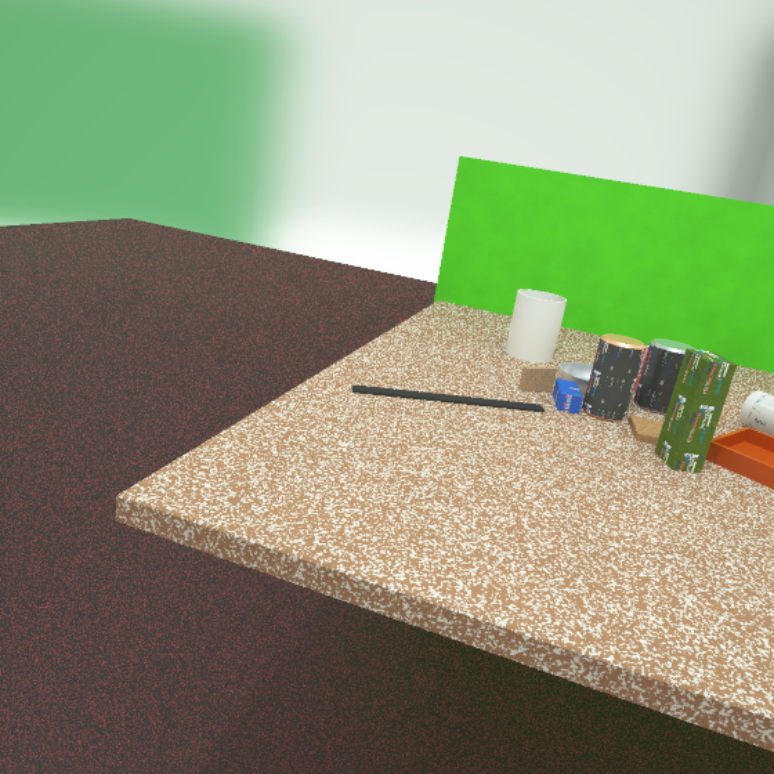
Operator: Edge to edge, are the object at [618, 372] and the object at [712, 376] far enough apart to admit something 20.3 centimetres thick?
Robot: no
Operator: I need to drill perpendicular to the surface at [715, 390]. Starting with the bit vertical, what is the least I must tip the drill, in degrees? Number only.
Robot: 90
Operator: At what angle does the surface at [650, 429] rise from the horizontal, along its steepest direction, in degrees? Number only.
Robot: 1
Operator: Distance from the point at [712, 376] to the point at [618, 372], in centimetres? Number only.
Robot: 16.7
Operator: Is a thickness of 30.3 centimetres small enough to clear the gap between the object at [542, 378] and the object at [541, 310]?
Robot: no
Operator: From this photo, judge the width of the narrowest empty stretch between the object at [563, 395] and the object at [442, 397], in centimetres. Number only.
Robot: 2.6
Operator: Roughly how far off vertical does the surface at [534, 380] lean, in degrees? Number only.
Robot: 0
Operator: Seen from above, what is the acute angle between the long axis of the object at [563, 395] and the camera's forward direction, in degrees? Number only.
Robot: 5
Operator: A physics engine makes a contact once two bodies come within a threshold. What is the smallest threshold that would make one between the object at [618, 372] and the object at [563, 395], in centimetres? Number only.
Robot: 0.7
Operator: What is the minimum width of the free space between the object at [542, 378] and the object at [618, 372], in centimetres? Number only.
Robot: 6.7
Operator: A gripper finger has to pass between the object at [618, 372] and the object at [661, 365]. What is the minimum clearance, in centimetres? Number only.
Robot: 6.4
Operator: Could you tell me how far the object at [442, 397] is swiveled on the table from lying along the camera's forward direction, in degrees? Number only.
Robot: 81
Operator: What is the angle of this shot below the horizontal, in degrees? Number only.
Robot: 19
